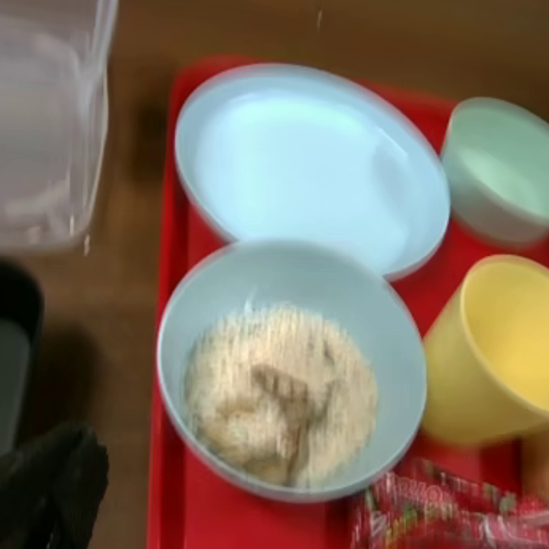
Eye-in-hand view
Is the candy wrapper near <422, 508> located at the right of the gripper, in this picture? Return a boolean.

True

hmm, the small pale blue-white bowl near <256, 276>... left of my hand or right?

Left.

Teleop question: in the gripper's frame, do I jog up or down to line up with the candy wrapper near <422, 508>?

Down.

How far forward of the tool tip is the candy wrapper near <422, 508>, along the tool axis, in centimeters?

9.8 cm.

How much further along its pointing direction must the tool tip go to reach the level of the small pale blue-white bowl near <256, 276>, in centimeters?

16.3 cm.

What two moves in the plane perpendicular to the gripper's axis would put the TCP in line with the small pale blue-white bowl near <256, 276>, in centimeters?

Left by 4.7 cm, down by 4.9 cm.

